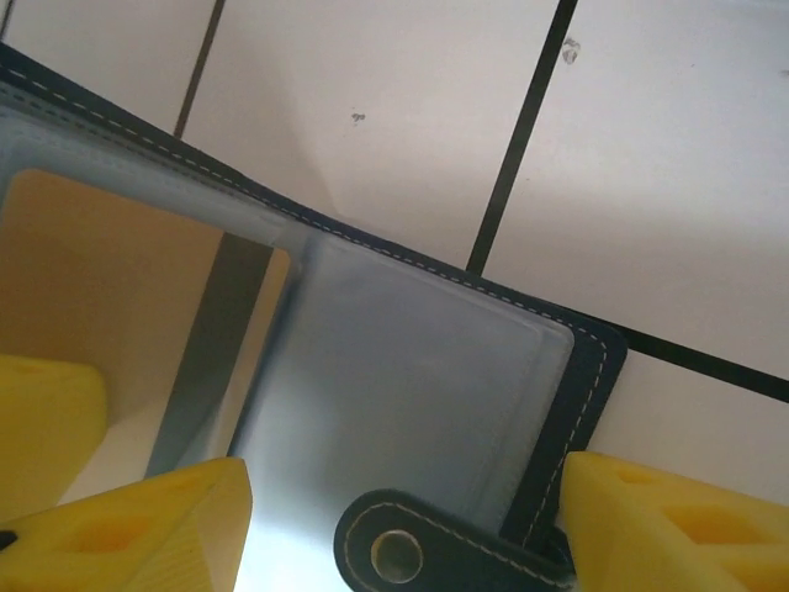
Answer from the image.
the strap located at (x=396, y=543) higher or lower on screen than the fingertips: Lower.
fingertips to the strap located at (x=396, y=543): 0.011 m.
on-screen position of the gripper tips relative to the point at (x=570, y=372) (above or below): Below.
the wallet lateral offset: Right by 0.004 m.
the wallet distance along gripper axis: 0.017 m.
